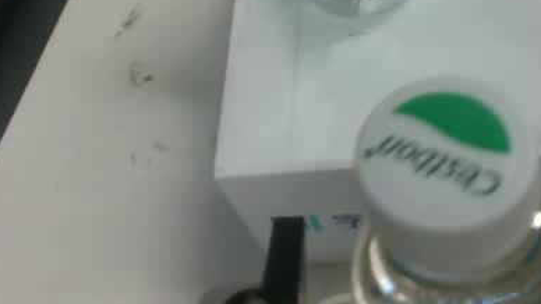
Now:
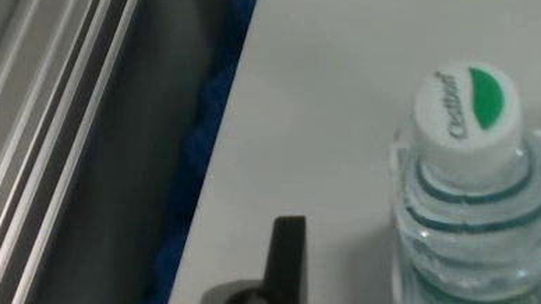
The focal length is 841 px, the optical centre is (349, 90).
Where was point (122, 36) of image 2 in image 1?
out of view
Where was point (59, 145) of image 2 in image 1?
out of view
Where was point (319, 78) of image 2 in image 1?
out of view
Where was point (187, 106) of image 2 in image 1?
out of view
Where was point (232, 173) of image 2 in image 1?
out of view
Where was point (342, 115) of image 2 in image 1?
out of view
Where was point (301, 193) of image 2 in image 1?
out of view
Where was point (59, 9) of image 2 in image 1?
out of view
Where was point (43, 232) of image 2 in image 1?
out of view
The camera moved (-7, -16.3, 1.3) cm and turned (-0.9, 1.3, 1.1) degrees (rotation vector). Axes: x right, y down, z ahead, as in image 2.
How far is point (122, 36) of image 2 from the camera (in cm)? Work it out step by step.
In image 1: out of view, so can't triangulate
Estimated depth: about 66.3 cm
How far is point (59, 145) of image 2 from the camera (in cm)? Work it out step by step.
In image 1: out of view, so can't triangulate
Estimated depth: about 59.4 cm
